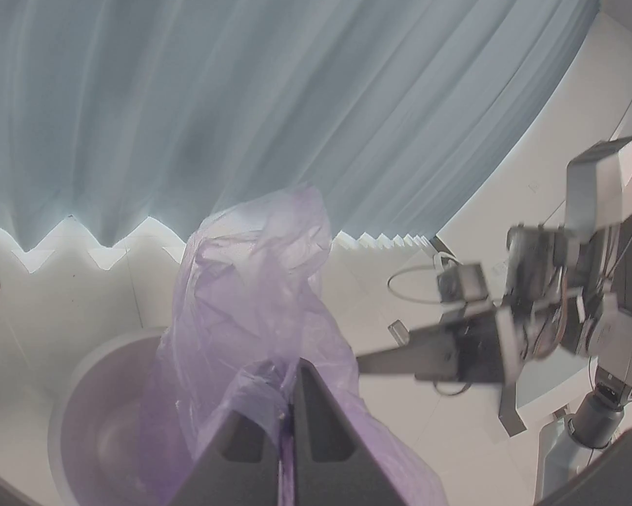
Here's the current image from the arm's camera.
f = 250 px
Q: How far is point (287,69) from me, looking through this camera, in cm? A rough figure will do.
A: 42cm
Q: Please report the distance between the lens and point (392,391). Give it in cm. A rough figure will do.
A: 77cm
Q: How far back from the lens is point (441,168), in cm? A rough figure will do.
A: 109cm
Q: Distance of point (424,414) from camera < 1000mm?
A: Yes
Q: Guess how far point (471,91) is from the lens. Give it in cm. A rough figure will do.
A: 73cm
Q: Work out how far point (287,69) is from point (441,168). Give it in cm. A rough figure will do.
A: 93cm
